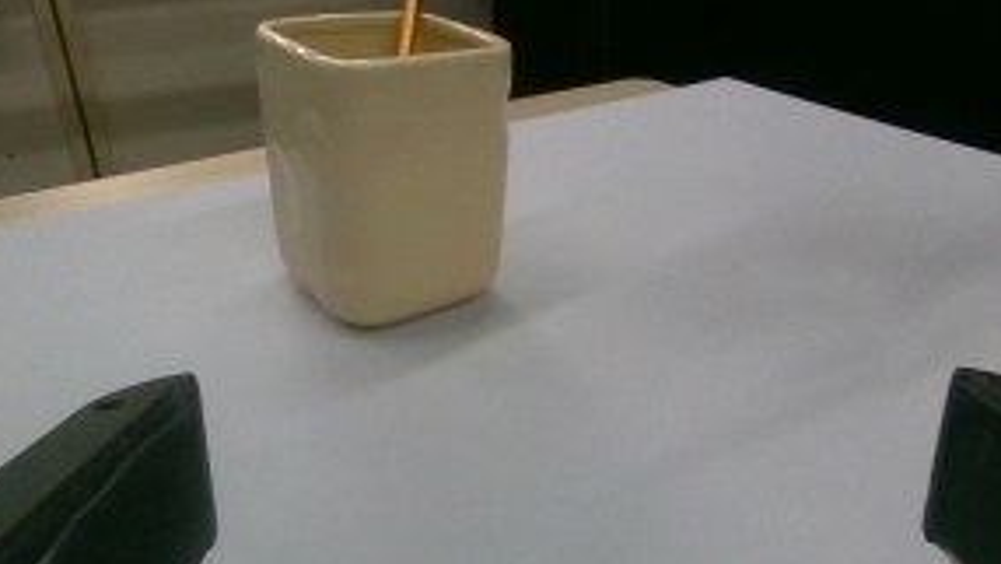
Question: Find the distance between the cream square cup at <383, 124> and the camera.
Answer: About 27 cm

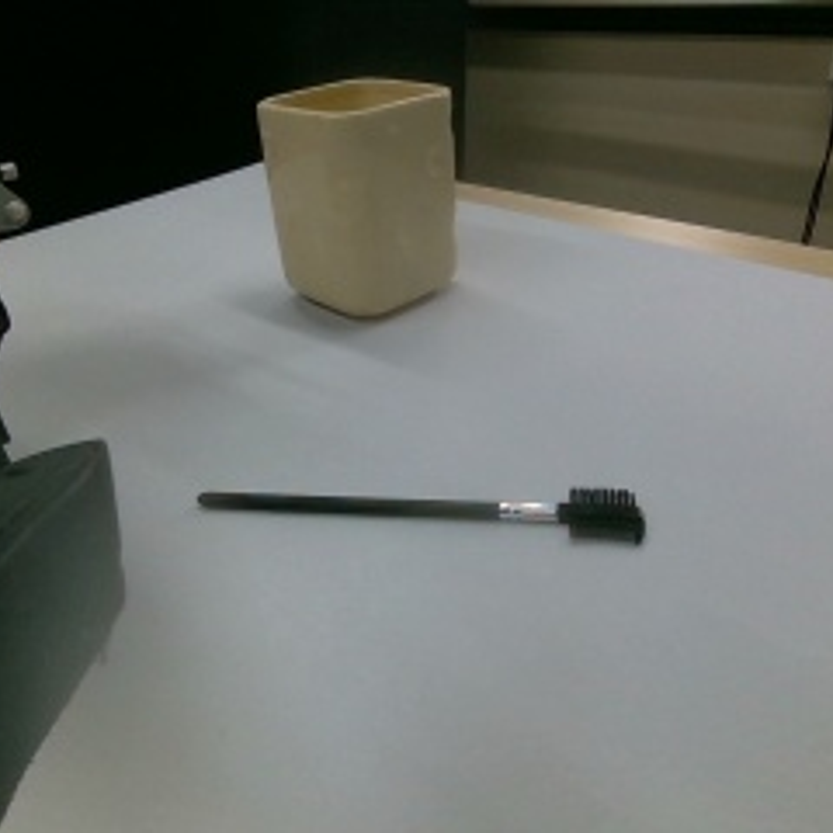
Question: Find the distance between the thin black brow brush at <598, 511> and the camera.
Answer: About 26 cm

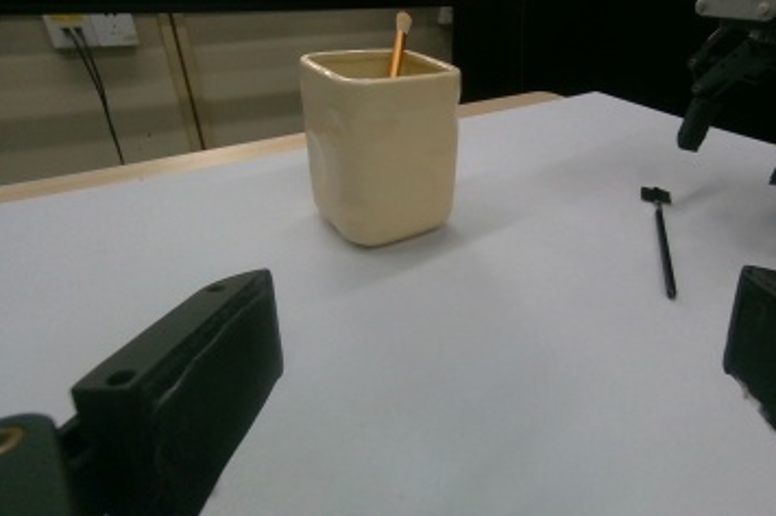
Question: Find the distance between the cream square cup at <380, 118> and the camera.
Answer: About 26 cm

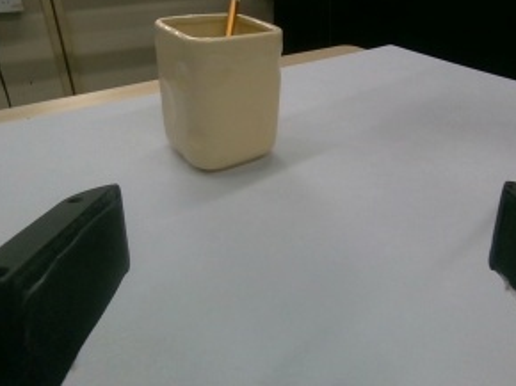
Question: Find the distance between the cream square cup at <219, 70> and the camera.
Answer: About 27 cm

